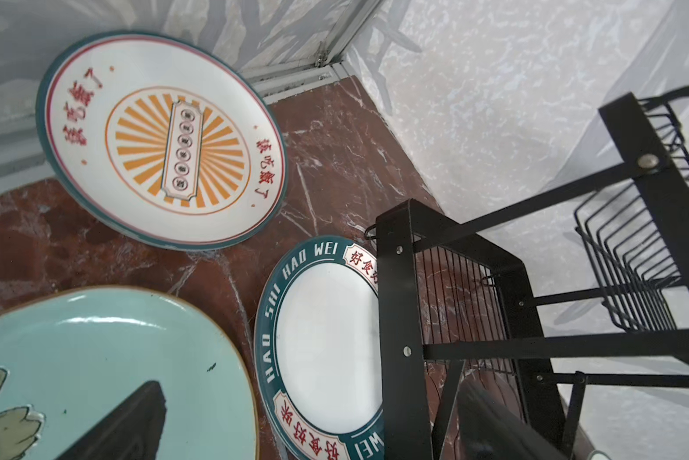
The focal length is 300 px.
the teal-rimmed white plate located at 161,139 lateral offset from the fingertips ... 5.3 inches to the left
the pale green flowered ceramic plate located at 3,397 vertical displacement from fingertip boresight, wrist camera ... 2.5 inches down
the pale green flowered ceramic plate located at 3,397 left/right of gripper ... left
Image-frame vertical shift to point the fingers at the teal-rimmed white plate located at 161,139 ... up
the teal-rimmed white plate located at 161,139 camera range ... 10.5 inches
